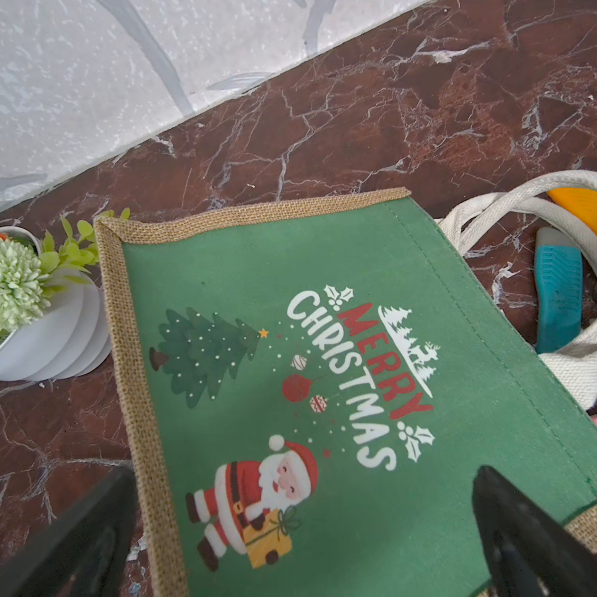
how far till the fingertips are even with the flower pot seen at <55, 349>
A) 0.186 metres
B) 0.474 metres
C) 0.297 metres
A

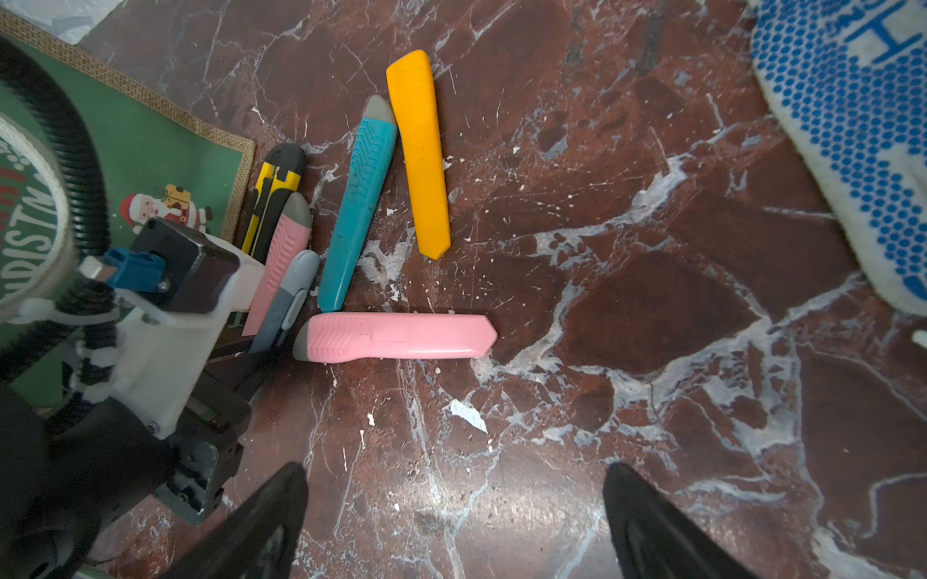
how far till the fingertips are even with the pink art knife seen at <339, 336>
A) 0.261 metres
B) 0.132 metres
B

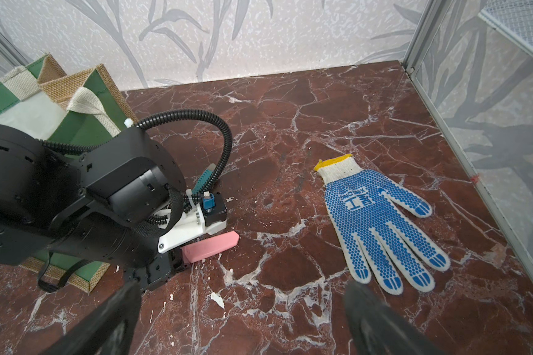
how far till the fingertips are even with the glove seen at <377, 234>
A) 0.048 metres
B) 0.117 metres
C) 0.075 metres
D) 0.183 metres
D

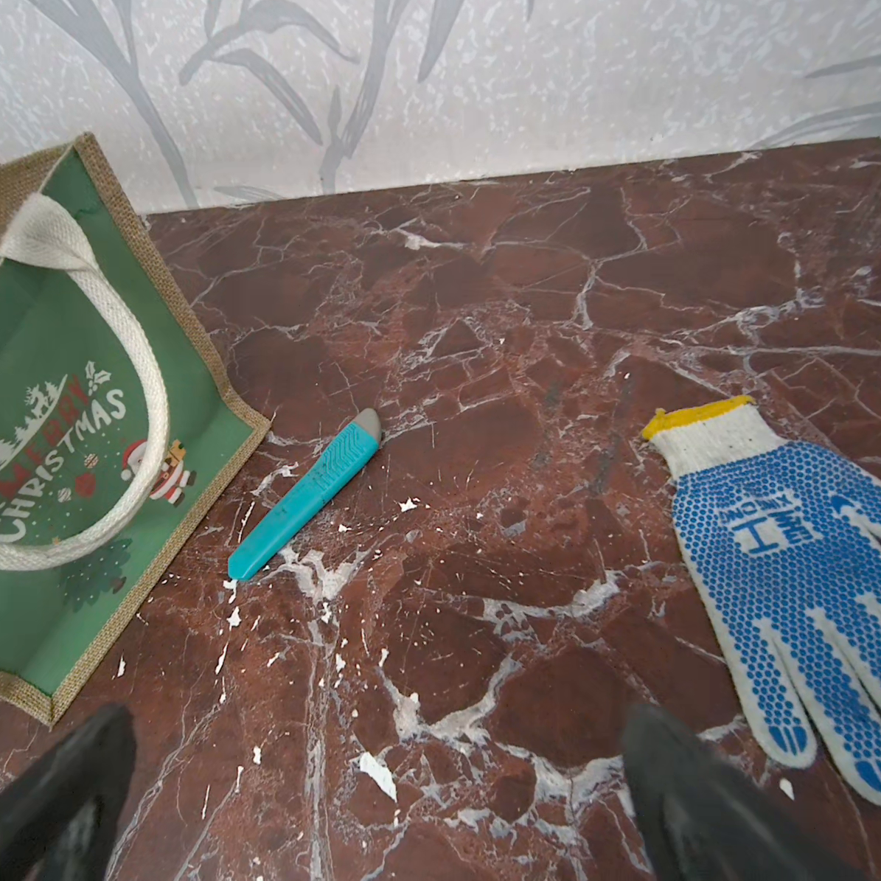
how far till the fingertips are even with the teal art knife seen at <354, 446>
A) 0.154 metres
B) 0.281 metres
B

